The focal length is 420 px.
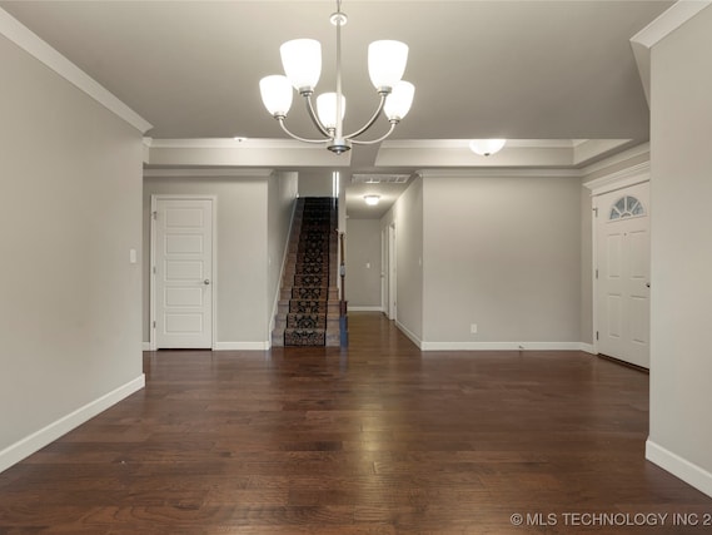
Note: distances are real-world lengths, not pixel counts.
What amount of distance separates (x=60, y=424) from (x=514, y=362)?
4516 millimetres

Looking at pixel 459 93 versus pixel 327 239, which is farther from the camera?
pixel 327 239

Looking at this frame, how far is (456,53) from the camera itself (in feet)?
8.76

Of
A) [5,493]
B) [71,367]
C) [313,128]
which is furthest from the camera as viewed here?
[313,128]

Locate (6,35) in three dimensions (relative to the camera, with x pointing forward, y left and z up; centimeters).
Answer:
(224, 195, 129)

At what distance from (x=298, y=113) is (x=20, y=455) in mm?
3106

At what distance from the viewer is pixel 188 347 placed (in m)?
5.54

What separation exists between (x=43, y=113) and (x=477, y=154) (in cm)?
444

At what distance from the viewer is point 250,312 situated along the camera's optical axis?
5.60 m

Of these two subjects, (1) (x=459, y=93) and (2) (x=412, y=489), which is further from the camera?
(1) (x=459, y=93)

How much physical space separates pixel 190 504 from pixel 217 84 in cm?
274

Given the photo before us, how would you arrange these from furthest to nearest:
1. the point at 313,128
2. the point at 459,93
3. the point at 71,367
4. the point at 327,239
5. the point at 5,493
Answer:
the point at 327,239 > the point at 313,128 > the point at 459,93 > the point at 71,367 > the point at 5,493

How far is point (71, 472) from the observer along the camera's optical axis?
7.25ft

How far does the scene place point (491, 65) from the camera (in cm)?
284

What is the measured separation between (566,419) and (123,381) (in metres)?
3.56

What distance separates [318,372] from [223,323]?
6.08ft

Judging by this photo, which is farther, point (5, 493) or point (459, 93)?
point (459, 93)

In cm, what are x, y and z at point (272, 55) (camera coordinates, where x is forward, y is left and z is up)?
(266, 54, 137)

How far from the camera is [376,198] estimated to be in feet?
26.0

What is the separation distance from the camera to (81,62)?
2695mm

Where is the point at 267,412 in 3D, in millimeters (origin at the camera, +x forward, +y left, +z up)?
(3183, 689, -1120)

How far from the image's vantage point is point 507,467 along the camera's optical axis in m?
2.36

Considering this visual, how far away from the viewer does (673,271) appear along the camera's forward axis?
7.52 feet
